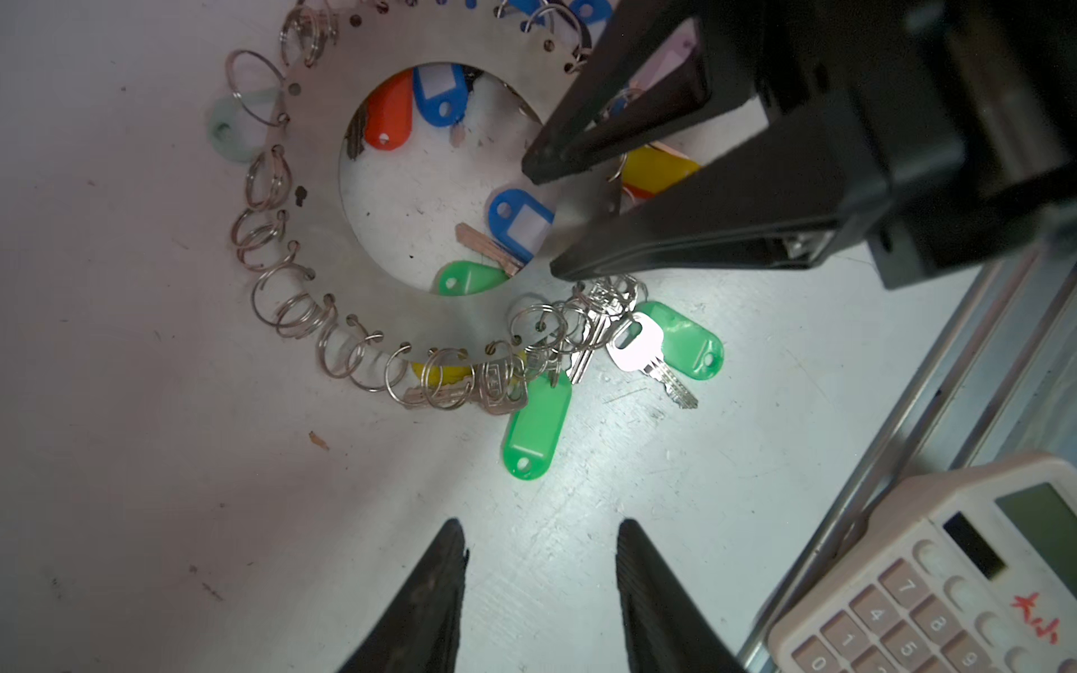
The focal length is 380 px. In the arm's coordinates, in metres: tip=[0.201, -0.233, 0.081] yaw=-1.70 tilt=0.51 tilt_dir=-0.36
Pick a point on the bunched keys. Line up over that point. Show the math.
Bunched keys: at (588, 332)
Spot straight below the gripper: (517, 459)
Gap right in the picture ≈ 0.032 m
Gap up in the picture ≈ 0.052 m
Picture right, in the arm's axes = (cos(yaw), sin(yaw)) = (cos(-1.70), sin(-1.70)) = (-0.129, -0.992)
Picture up, in the arm's axes = (-sin(yaw), cos(yaw)) = (0.992, -0.129)
Move = gap right · picture right + gap up · picture up = 0.032 · (-0.129, -0.992) + 0.052 · (0.992, -0.129) = (0.047, -0.038) m
Target = tip + move = (0.201, -0.233) + (0.047, -0.038) = (0.248, -0.271) m
Length of the move = √(0.047² + (-0.038)²) = 0.060 m
Lined up before moving (within 0.02 m)? 0.060 ≥ 0.02, so no
